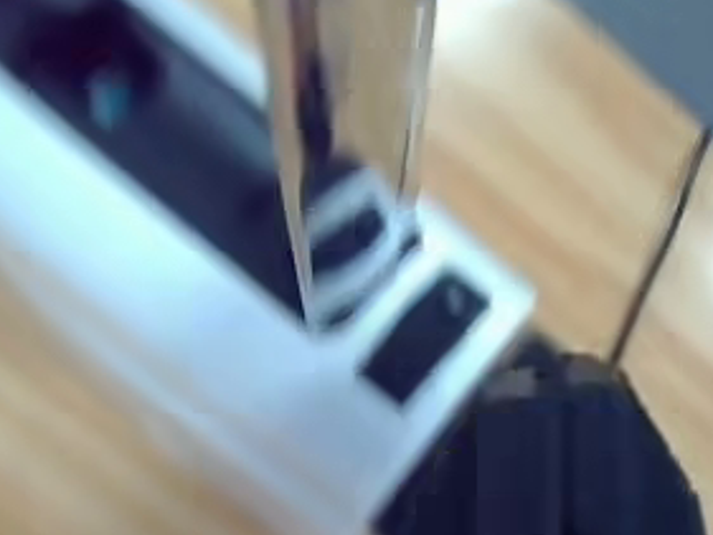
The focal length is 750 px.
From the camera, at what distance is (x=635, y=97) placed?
565 mm

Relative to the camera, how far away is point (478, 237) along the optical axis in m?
0.50

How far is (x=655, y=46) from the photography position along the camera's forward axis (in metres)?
1.57

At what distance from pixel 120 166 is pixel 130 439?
0.22 m

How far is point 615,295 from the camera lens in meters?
0.49

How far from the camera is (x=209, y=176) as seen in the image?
0.25 m

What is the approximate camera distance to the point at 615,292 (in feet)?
1.62

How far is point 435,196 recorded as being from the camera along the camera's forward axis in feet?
1.68

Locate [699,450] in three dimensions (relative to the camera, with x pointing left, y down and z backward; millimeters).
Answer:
(-219, 115, -450)

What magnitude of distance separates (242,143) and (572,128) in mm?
350

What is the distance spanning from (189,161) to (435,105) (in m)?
0.31

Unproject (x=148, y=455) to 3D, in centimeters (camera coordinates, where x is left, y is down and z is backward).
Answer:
(10.9, 10.1, -42.6)

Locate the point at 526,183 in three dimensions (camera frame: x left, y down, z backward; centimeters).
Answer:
(-11.5, -5.9, -52.3)

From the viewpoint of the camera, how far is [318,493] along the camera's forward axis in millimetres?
256

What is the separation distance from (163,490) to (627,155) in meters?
0.38

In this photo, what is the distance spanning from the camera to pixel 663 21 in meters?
1.60

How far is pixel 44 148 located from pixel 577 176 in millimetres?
366
